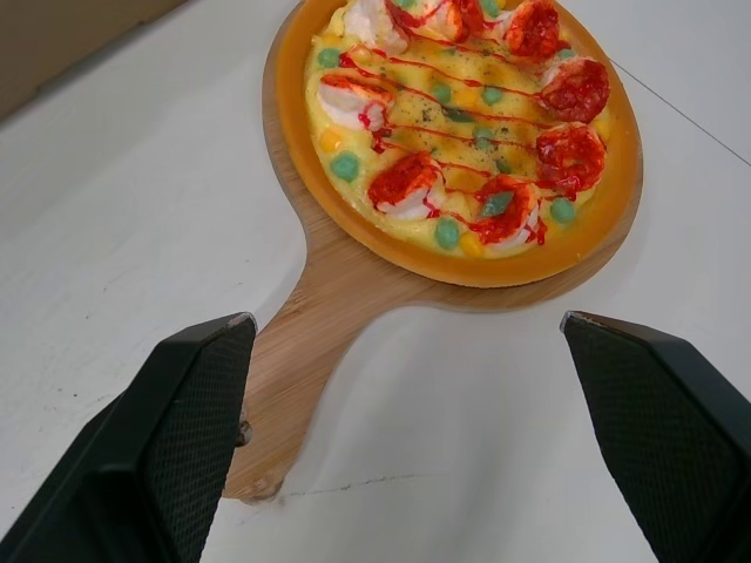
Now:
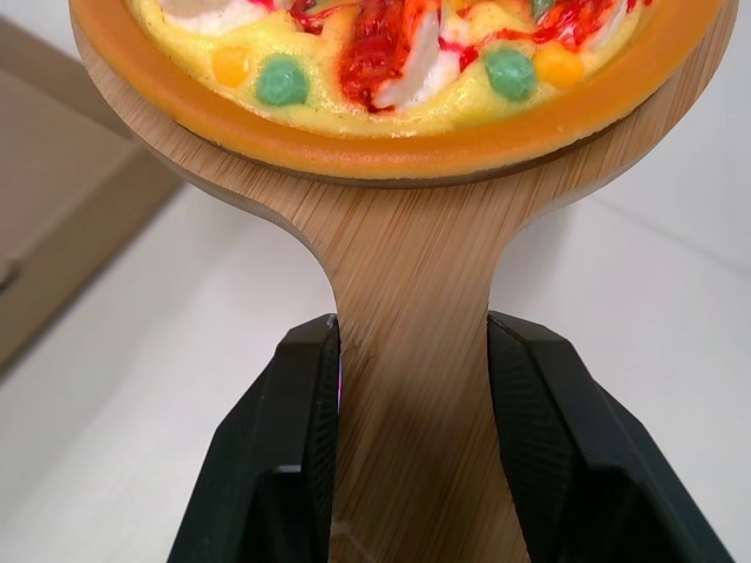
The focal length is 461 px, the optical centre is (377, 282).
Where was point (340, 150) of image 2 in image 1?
moved
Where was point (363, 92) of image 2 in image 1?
moved
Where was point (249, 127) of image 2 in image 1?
moved
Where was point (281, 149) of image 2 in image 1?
moved
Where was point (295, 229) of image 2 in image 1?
moved
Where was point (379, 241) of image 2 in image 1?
moved
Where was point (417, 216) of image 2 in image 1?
moved
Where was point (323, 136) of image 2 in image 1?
moved
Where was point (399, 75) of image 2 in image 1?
moved
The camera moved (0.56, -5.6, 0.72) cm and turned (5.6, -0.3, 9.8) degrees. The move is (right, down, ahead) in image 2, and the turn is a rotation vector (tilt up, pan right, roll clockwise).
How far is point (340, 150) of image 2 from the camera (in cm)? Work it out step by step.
In image 1: it moved, so can't triangulate
Depth ~ 9.4 cm
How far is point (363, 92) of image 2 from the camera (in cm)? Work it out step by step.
In image 1: it moved, so can't triangulate
Depth ~ 9.8 cm
